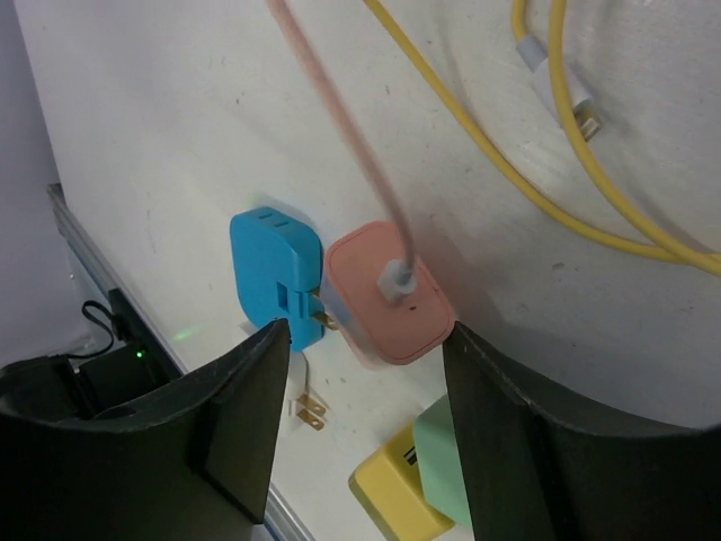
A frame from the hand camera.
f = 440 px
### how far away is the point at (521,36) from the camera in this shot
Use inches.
4.2 inches, roughly.

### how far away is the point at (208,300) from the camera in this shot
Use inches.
12.5 inches, roughly.

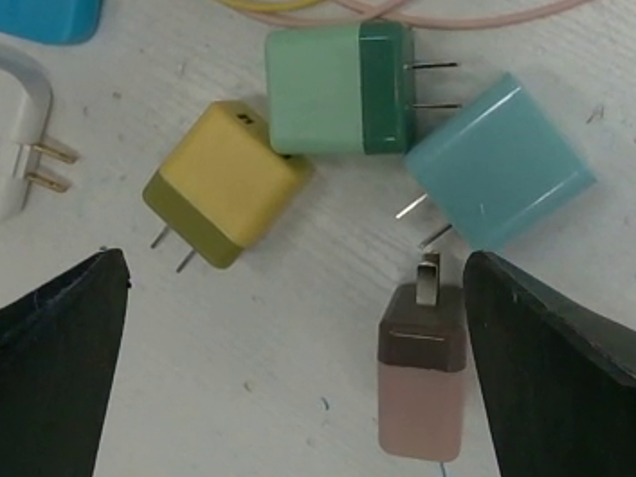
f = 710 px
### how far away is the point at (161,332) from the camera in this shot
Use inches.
11.2 inches, roughly.

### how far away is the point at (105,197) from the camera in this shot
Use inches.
10.9 inches, roughly.

